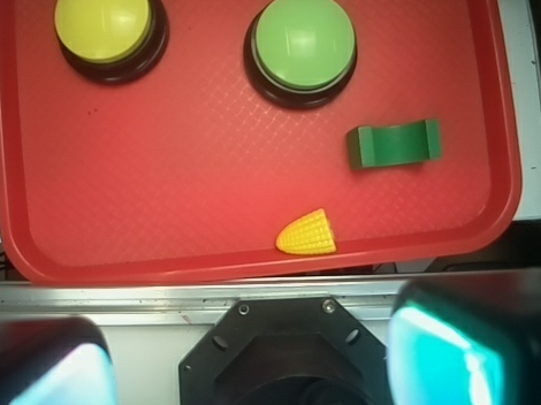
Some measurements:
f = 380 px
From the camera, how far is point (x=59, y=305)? 28.7 centimeters
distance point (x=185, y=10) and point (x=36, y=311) 27.1 centimeters
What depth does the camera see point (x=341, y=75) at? 28.4 centimeters
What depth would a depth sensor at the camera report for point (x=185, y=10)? 30.4 centimeters
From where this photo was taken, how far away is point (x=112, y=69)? 28.3 centimeters
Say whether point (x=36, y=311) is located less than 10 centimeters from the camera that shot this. nope
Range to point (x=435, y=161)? 31.3 centimeters
